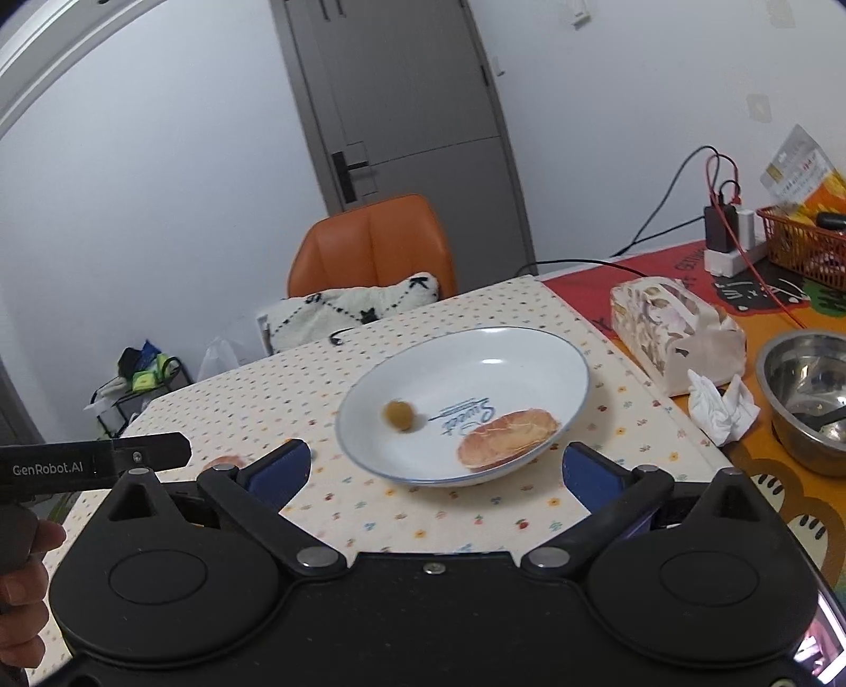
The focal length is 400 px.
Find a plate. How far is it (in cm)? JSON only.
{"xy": [462, 380], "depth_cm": 38.3}
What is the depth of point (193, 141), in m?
1.413
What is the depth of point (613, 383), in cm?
31.9
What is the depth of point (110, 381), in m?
1.588
